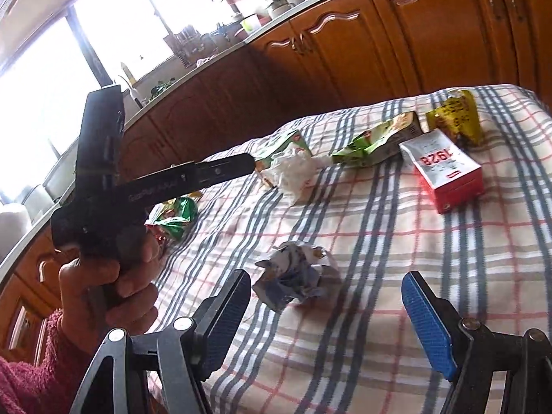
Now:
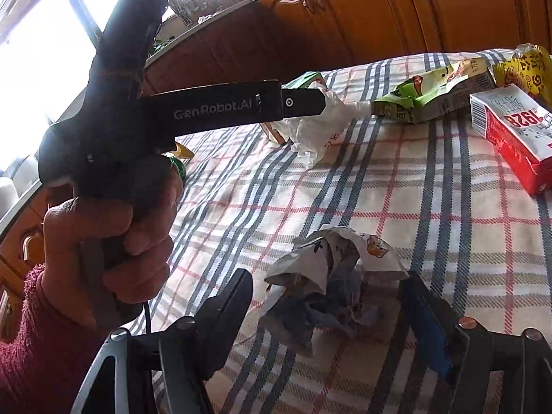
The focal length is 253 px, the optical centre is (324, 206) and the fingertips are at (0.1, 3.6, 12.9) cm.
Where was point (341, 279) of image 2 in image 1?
[301, 271]
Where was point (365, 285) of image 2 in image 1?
[321, 277]
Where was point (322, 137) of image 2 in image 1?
[297, 183]
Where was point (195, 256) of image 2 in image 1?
[210, 270]
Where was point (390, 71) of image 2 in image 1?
[355, 122]
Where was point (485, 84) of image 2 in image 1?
[415, 132]
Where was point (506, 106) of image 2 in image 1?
[425, 149]
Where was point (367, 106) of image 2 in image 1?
[330, 158]
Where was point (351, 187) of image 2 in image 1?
[317, 217]
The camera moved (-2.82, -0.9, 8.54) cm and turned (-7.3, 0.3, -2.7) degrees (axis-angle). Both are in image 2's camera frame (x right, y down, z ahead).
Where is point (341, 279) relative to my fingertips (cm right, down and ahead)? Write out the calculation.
Match in image 1: (301, 271)
Lens distortion: small
Corrected for the turn = (301, 271) rotated by (7.3, -0.3, 2.7) degrees = (298, 236)
Shift in x = 298 − 341 = -43 px
Pixels from centre = 298 − 324 = -26 px
Depth = (focal length × move right − pixels from centre × move ahead) ÷ shift = (253 × (-2.82) − (-26) × 8.54) ÷ (-43) = (-713.46 − (-222.04)) ÷ (-43) = -491.42 ÷ (-43) = 11.4 cm
Right of the camera = (x − centre x) × depth ÷ focal length = (341 − 324) × 11.4 ÷ 253 = 0.8 cm
Down from the camera = (y − centre y) × depth ÷ focal length = (279 − 206) × 11.4 ÷ 253 = 3.3 cm
From the fingertips = (right, down, depth) − fingertips = (0.8, 3.3, 11.4) − (0.1, 3.6, 12.9) = (0.7, -0.3, -1.5) cm
Is that point where the fingertips would close? yes
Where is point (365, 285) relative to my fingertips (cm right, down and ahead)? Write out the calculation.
Match in image 1: (321, 277)
Lens distortion: small
Corrected for the turn = (321, 277) rotated by (7.3, -0.3, 2.7) degrees = (317, 243)
Shift in x = 317 − 365 = -48 px
Pixels from centre = 317 − 324 = -7 px
Depth = (focal length × move right − pixels from centre × move ahead) ÷ shift = (253 × (-2.82) − (-7) × 8.54) ÷ (-48) = (-713.46 − (-59.78)) ÷ (-48) = -653.68 ÷ (-48) = 13.6 cm
Right of the camera ≈ 2.3 cm
Down from the camera ≈ 4.4 cm
From the fingertips = (right, down, depth) − fingertips = (2.3, 4.4, 13.6) − (0.1, 3.6, 12.9) = (2.2, 0.8, 0.7) cm
Is that point where the fingertips would close? maybe
